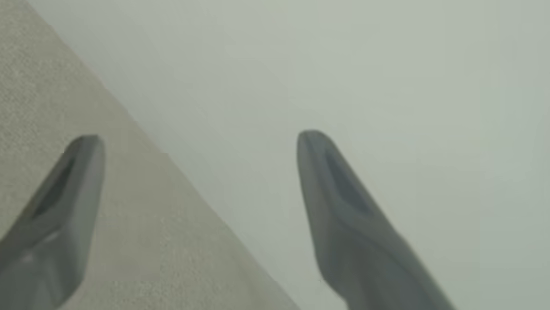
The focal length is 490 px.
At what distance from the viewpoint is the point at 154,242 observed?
15.02 inches

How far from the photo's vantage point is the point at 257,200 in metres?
0.81

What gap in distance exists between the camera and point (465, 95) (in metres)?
0.75

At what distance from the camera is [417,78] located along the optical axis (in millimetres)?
717

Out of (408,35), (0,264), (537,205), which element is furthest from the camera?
(537,205)

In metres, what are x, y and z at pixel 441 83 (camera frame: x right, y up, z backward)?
(0.239, 0.104, -0.729)

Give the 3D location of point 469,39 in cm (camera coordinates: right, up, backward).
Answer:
(26.7, 16.0, -69.3)

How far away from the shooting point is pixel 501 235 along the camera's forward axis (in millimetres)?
959

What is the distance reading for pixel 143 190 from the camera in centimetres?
40.4

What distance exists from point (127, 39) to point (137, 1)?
0.05 meters

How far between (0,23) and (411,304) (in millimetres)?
354

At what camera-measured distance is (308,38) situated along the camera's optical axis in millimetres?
648

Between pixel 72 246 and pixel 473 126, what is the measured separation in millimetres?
785

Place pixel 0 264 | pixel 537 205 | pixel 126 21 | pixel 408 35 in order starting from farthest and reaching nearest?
pixel 537 205 → pixel 408 35 → pixel 126 21 → pixel 0 264

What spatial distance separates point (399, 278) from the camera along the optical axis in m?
0.07

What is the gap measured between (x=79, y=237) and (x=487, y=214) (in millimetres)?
932

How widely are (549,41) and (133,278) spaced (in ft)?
2.19

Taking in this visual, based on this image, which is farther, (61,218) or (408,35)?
(408,35)

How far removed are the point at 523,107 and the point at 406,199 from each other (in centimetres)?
23.1

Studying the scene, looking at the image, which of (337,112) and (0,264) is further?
(337,112)

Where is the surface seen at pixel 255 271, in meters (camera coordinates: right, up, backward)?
(-0.024, -0.134, -0.577)

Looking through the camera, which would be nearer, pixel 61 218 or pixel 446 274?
pixel 61 218

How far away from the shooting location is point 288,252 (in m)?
0.90
